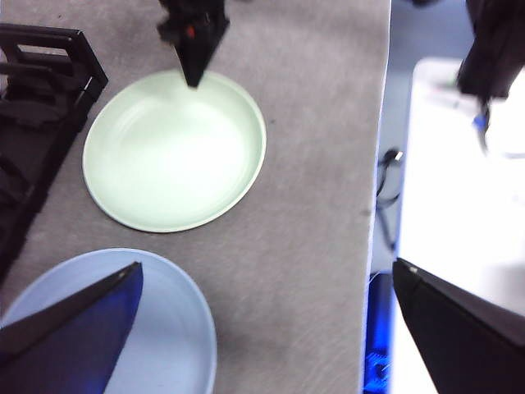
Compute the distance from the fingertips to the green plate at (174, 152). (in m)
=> The gap between the jaw tips and the green plate at (174, 152) is about 0.338 m.
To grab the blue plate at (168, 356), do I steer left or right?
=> With respect to the fingers, the blue plate at (168, 356) is located on the left.
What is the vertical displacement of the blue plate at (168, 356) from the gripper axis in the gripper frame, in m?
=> The up/down offset of the blue plate at (168, 356) from the tool axis, in the gripper's own frame, is 0.179 m down.
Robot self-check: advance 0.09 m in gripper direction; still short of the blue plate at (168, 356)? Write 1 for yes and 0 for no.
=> 1
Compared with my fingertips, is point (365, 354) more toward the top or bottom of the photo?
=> Point (365, 354) is nearer the bottom of the photo than the fingertips.
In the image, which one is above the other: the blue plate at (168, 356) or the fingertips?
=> In the image, the fingertips are above the blue plate at (168, 356).
